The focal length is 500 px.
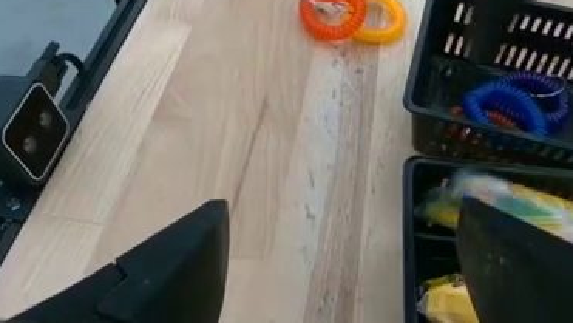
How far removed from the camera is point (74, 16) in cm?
157.2

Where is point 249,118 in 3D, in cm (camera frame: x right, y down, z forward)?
(-2.4, -2.8, 32.2)

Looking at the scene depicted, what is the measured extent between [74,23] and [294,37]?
1.40m

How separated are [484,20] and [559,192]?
0.14 m

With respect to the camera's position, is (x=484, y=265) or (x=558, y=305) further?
(x=484, y=265)

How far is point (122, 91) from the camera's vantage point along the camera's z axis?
334 mm

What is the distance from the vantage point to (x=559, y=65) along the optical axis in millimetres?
326

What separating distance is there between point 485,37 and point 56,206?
24.5cm

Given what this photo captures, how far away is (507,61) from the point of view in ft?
1.10

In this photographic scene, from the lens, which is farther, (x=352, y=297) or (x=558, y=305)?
(x=352, y=297)

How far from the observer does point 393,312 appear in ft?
0.83

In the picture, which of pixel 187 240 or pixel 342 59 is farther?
pixel 342 59

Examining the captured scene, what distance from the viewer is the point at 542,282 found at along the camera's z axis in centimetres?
7.5

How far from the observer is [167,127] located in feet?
1.04

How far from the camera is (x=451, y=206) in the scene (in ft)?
0.72

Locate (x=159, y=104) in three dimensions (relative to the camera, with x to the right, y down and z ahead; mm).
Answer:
(-83, -38, 329)

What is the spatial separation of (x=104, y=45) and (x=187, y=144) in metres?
0.11

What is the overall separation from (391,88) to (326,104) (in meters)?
0.05

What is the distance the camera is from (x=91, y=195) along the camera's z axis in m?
0.29

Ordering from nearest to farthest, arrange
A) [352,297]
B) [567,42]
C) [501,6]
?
[501,6]
[352,297]
[567,42]

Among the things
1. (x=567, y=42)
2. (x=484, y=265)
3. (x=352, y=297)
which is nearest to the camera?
(x=484, y=265)

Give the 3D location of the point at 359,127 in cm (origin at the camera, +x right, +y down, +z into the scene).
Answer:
(4.6, -2.2, 31.9)

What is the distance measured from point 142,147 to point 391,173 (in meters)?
0.15
